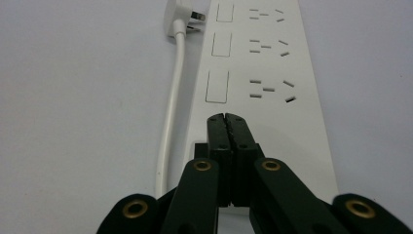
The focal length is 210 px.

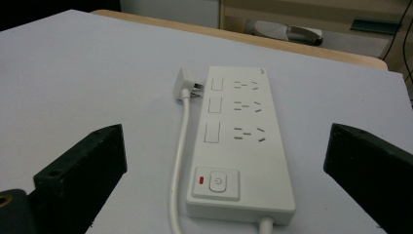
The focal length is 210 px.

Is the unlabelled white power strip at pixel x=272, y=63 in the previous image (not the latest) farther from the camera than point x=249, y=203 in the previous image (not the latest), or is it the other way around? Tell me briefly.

The unlabelled white power strip at pixel x=272, y=63 in the previous image (not the latest).

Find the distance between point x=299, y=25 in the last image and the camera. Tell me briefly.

About 1.294 m.

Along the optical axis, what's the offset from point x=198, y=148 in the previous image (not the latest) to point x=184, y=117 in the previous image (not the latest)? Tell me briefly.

by 0.074 m

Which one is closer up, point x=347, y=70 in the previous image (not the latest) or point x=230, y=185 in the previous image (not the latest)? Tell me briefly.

Point x=230, y=185 in the previous image (not the latest) is nearer.

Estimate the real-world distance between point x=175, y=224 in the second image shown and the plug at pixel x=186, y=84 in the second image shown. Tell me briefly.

Roughly 0.164 m in a straight line.

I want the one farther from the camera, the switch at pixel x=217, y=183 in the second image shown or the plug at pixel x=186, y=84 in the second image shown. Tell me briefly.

The farther one is the plug.

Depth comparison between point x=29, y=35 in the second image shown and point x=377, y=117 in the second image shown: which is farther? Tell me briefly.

That would be point x=29, y=35 in the second image shown.

